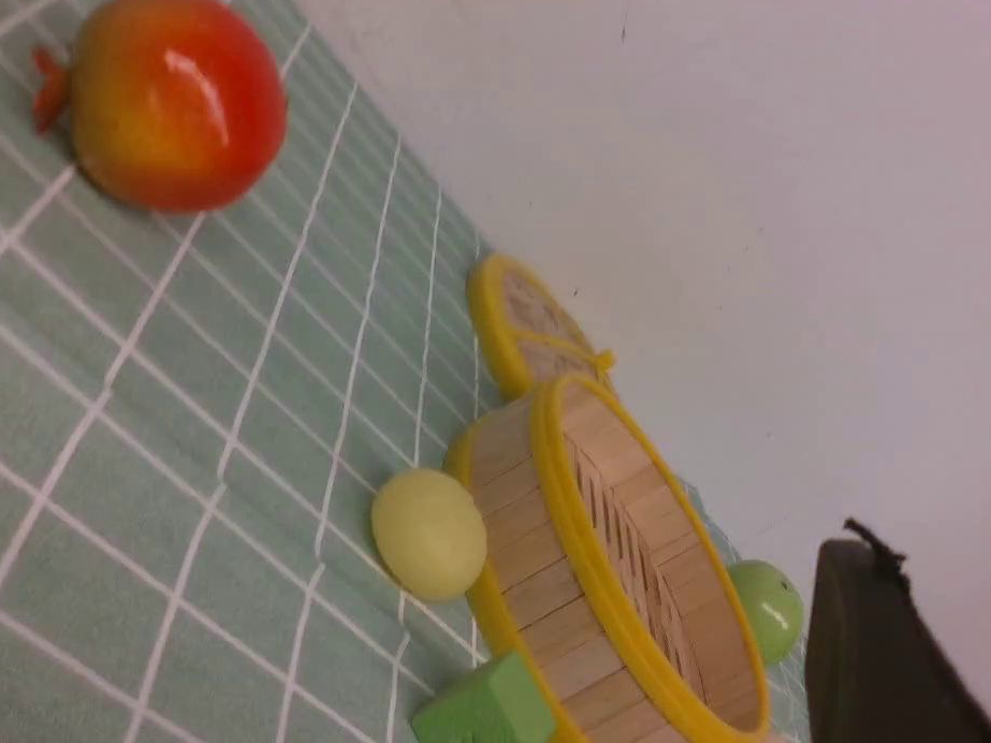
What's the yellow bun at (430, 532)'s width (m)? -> 0.045 m
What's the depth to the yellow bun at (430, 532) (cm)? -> 38.4 cm
